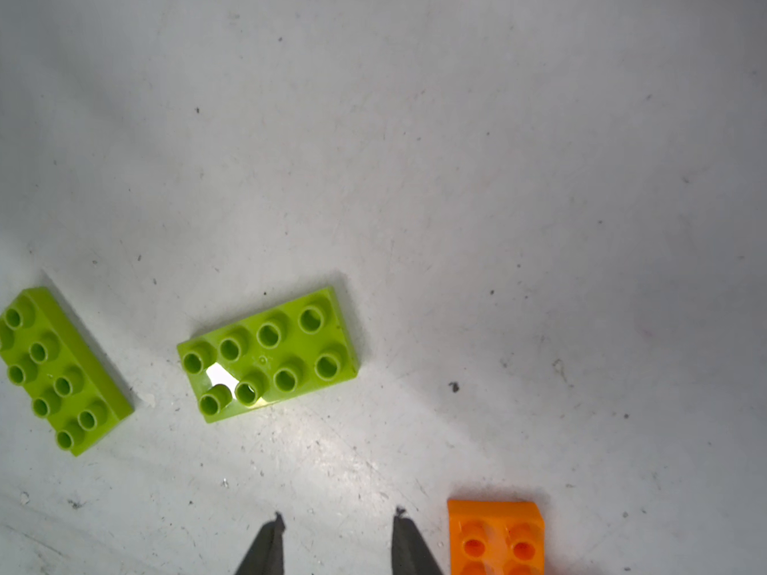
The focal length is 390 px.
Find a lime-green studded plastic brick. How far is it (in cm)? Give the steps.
Pixel: (35, 340)
Edge pixels: (26, 391), (87, 347)
Span in pixels = √((87 − 26)² + (391 − 347)²) = 75 px
Actual span ≈ 3.2 cm
Distance = focal length × actual span / span in pixels = 390 × 3.2 / 75 = 16.6 cm
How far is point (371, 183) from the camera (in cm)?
13.3
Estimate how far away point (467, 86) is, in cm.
12.2
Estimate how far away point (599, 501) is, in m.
0.137
